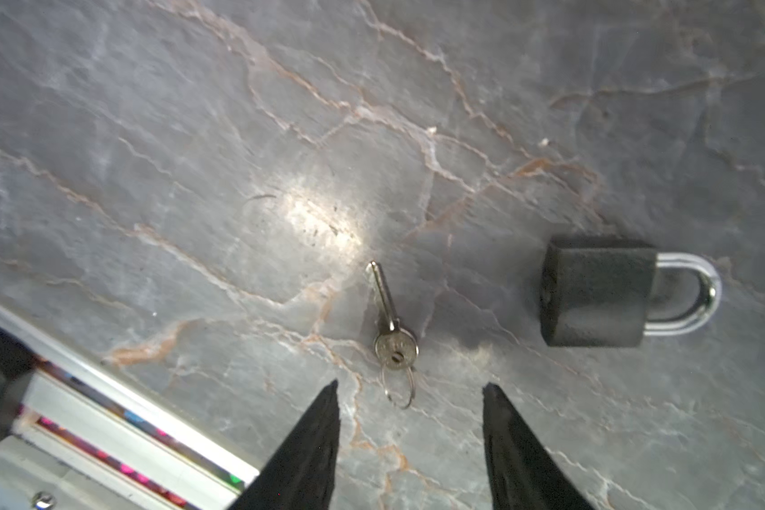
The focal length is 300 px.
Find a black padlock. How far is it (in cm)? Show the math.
Pixel: (599, 272)
Endpoints: (630, 346), (631, 240)
Span in pixels = sqrt((631 - 630)^2 + (346 - 240)^2) = 106 px
True span: about 3.1 cm
Depth = focal length * true span / span in pixels = 300 * 3.1 / 106 = 8.8 cm
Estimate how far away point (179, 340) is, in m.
0.119
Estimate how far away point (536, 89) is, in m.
0.088
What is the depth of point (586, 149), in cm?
9.1
